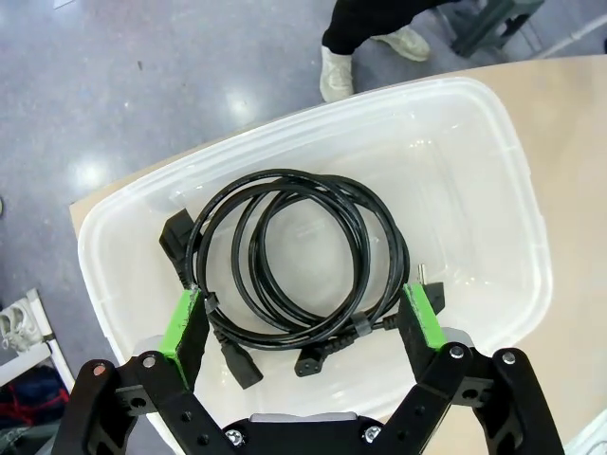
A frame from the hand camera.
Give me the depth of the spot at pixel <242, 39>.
About 1191 mm.
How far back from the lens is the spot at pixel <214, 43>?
The depth is 1184 mm.
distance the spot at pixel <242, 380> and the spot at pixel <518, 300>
The distance is about 254 mm.
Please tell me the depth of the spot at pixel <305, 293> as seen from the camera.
Around 320 mm.
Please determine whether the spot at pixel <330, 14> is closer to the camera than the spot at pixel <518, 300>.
No
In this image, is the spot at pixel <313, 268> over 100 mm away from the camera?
Yes
